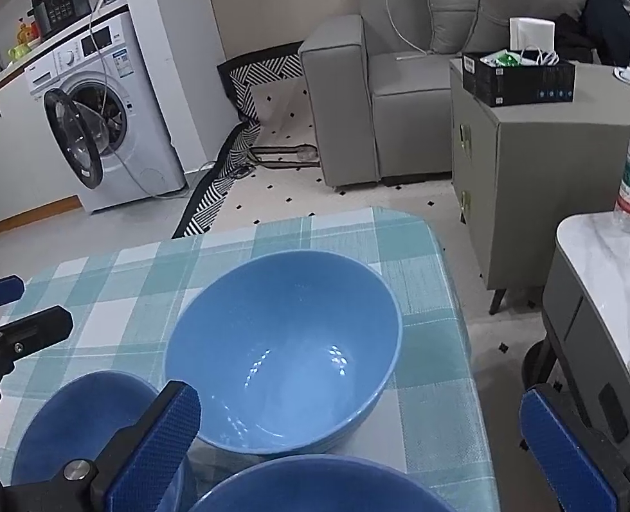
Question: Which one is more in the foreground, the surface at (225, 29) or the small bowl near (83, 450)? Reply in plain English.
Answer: Depth-wise, of the surface at (225, 29) and the small bowl near (83, 450), the nearer is the small bowl near (83, 450).

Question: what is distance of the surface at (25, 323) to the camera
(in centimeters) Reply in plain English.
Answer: The surface at (25, 323) lies at roughly 16.1 centimeters from the camera.

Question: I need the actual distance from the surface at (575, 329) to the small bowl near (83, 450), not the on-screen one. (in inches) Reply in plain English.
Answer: The estimated distance from the small bowl near (83, 450) to the surface at (575, 329) is 23.8 inches.

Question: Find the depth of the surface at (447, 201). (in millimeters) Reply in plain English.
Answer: The surface at (447, 201) is at a depth of 1214 millimeters.

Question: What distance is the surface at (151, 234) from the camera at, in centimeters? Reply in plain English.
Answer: Seen from the camera, the surface at (151, 234) lies at a depth of 147.4 centimeters.

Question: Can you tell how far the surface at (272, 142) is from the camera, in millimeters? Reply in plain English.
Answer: The z-distance from the camera to the surface at (272, 142) is 1841 millimeters.

